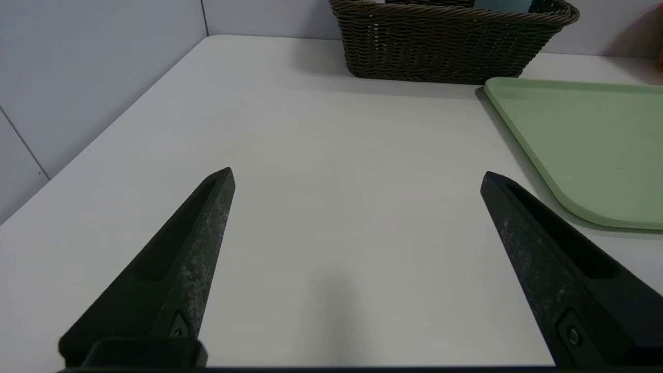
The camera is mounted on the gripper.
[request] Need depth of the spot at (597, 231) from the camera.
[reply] 25.1 centimeters
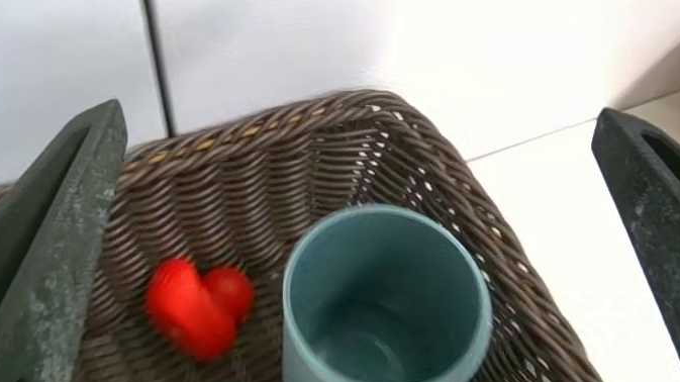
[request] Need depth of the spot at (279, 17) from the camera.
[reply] 24.4 centimeters
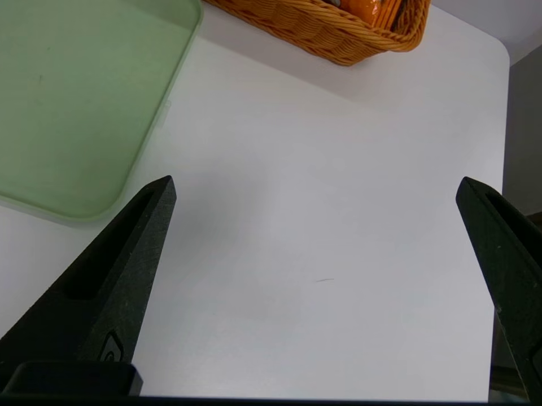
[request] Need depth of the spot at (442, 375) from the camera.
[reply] 35.6 centimeters
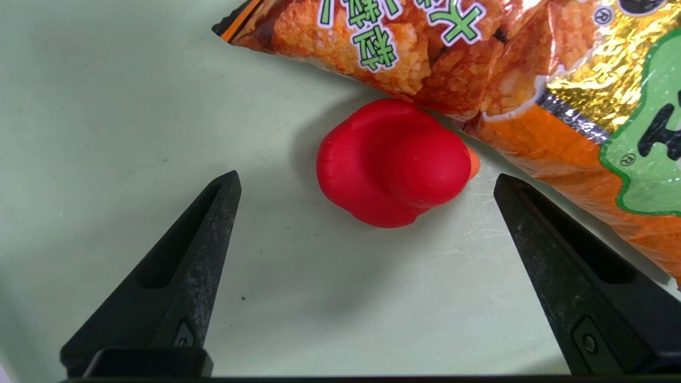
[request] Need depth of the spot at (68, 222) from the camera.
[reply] 13.6 centimeters
